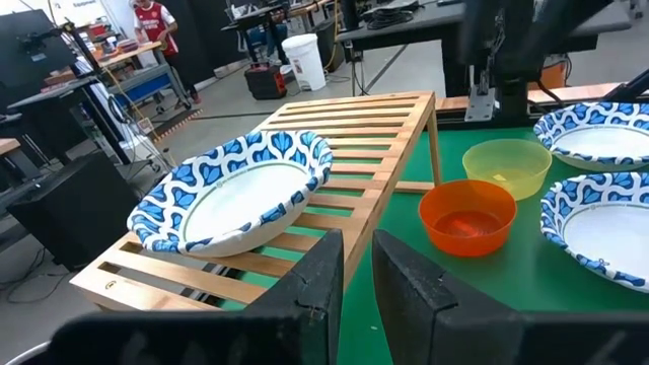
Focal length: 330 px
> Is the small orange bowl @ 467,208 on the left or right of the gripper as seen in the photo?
right
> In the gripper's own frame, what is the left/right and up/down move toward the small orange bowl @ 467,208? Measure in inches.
right: 8, down: 5
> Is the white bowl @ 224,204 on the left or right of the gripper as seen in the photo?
left
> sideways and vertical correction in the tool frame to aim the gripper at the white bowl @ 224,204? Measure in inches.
left: 4, down: 3
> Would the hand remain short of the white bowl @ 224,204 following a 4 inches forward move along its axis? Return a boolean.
true
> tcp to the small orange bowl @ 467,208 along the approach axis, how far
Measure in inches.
13
